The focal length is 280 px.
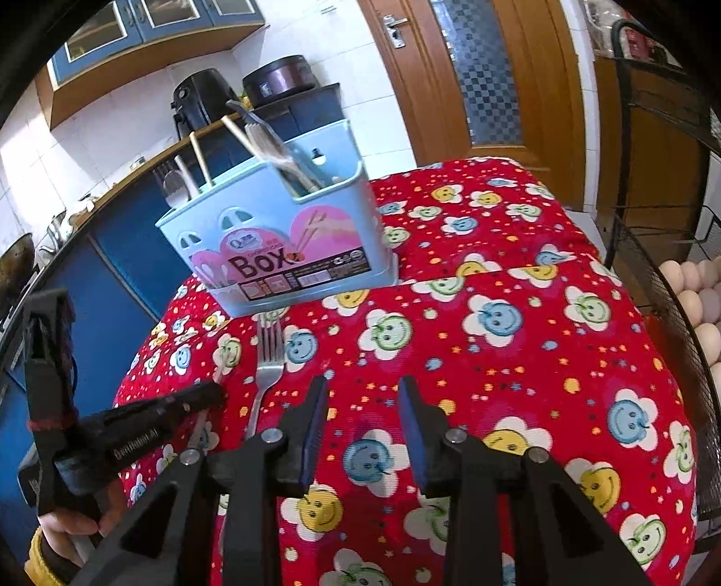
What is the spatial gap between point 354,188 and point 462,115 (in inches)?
47.35

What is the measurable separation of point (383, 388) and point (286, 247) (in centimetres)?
12.6

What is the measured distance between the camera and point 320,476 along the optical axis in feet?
0.446

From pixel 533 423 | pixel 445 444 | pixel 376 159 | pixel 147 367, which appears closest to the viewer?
pixel 445 444

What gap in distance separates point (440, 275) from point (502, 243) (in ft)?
0.228

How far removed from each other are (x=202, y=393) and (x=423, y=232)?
0.258 meters

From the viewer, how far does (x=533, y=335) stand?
0.149m

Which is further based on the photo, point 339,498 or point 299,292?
point 299,292

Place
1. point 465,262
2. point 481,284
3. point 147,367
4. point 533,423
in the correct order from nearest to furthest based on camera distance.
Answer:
point 533,423 < point 481,284 < point 465,262 < point 147,367

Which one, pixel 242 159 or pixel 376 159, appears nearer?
pixel 242 159

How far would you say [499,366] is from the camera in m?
0.145

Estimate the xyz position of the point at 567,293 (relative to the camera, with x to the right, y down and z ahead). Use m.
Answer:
(0.147, -0.003, 0.160)

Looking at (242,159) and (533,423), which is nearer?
(533,423)

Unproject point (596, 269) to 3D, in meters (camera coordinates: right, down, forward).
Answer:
(0.186, -0.023, 0.162)

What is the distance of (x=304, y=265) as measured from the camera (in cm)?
22.3

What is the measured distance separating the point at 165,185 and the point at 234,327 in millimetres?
168

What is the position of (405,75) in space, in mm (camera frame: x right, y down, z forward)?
(196, -981, 966)

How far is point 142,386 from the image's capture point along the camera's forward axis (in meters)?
0.254

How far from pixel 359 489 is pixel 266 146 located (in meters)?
0.245

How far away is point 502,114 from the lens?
3.086 feet

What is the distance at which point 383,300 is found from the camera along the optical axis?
0.694 feet

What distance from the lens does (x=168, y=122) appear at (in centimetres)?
87.5

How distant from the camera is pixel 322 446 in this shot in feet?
0.494
